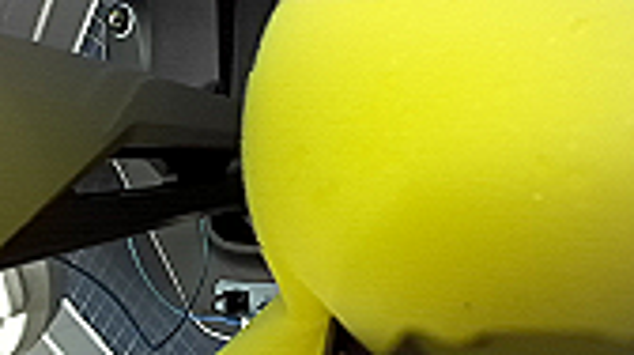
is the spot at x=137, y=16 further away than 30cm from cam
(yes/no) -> Yes
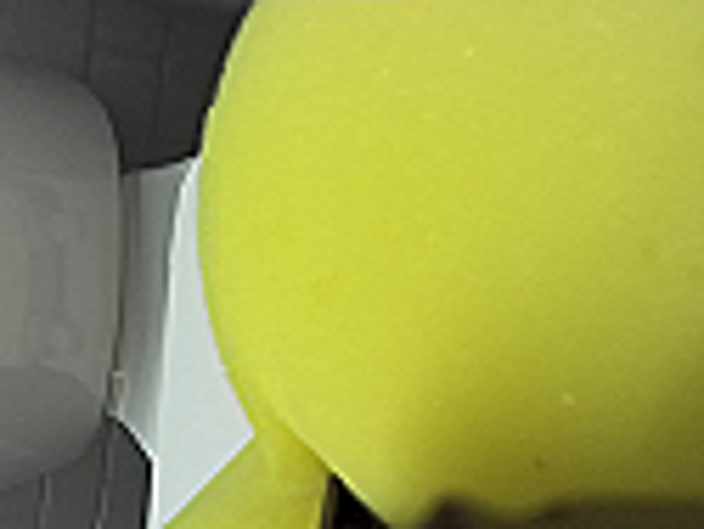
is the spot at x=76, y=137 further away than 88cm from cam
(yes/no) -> No
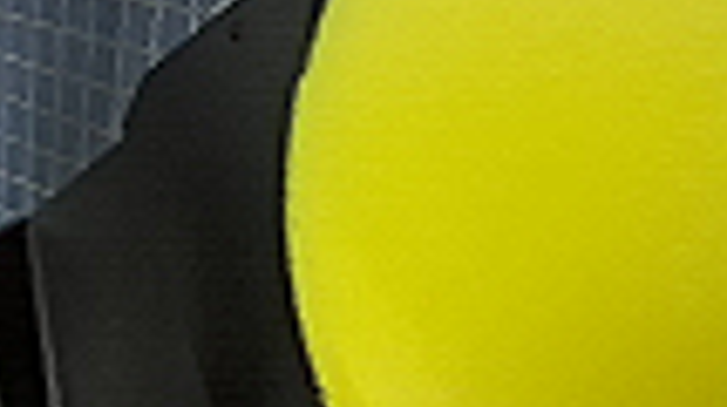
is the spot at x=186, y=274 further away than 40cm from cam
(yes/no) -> No
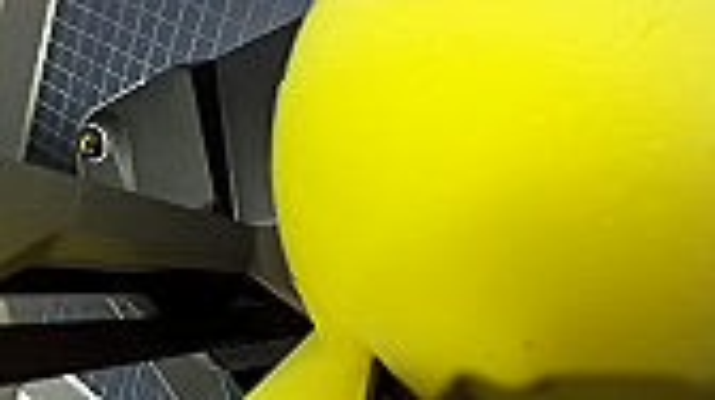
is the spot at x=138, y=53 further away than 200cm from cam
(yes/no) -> No
